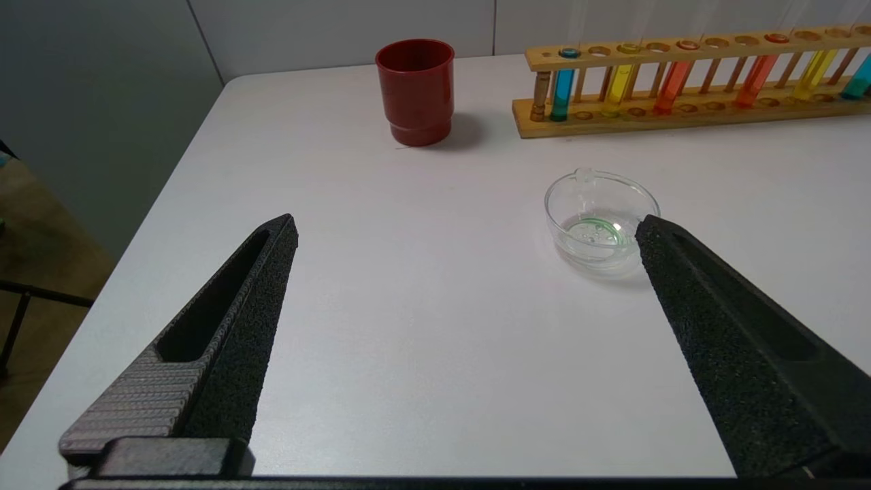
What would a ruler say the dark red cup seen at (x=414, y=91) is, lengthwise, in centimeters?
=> 11.6 cm
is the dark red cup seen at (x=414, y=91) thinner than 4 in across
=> yes
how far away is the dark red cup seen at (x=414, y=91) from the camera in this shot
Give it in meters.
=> 0.436 m
